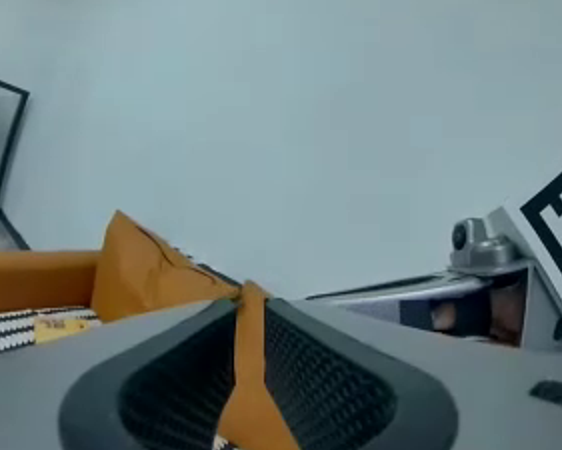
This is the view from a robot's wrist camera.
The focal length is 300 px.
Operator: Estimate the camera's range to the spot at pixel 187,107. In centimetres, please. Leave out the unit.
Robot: 113.5
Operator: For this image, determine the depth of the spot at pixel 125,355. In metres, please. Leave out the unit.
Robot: 0.070
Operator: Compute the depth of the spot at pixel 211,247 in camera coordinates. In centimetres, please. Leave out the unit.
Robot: 110.1
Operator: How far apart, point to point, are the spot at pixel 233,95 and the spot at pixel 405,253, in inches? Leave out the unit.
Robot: 31.7
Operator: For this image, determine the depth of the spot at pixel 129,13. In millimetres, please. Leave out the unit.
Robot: 1289
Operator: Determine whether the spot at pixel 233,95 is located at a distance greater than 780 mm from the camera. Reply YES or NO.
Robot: YES
